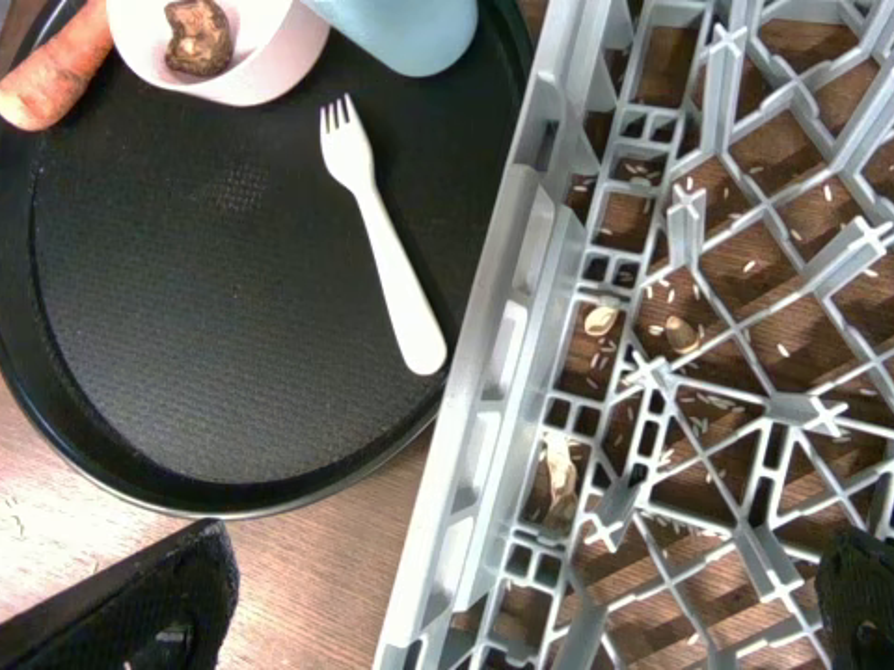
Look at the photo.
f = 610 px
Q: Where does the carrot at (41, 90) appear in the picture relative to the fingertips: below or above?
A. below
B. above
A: B. above
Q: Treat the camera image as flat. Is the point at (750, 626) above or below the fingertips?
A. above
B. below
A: B. below
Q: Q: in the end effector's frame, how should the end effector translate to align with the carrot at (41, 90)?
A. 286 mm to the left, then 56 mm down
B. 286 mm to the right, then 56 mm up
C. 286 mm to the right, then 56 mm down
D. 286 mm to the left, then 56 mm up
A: D. 286 mm to the left, then 56 mm up
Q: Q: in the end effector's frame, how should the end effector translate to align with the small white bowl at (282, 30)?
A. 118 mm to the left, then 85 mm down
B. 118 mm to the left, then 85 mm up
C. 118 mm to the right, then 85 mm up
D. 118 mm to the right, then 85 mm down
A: B. 118 mm to the left, then 85 mm up
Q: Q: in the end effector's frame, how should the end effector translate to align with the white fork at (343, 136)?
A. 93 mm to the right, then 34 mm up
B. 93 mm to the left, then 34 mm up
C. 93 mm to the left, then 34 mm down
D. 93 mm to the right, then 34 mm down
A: B. 93 mm to the left, then 34 mm up
